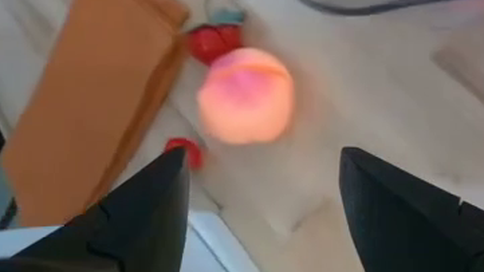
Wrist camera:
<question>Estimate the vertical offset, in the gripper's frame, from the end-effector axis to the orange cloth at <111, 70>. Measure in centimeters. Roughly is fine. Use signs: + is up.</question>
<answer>-4</answer>
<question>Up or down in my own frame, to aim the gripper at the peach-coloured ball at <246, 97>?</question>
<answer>down</answer>
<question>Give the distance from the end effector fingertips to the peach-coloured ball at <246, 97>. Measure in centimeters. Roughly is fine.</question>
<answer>12</answer>
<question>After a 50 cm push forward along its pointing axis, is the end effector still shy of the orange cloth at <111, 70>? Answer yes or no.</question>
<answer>No.</answer>
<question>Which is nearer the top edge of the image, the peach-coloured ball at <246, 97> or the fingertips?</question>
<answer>The peach-coloured ball at <246, 97>.</answer>
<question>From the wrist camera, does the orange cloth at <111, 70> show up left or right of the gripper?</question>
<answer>left</answer>
